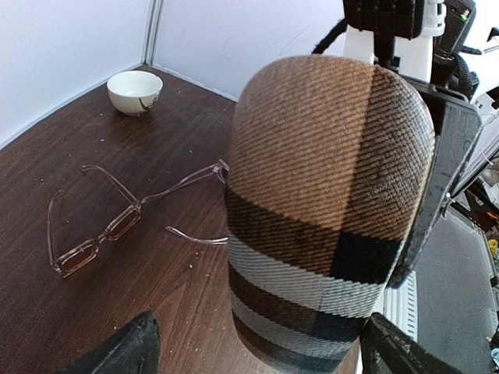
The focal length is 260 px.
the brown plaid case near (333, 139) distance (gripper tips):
7.6 cm
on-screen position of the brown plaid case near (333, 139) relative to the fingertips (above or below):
above
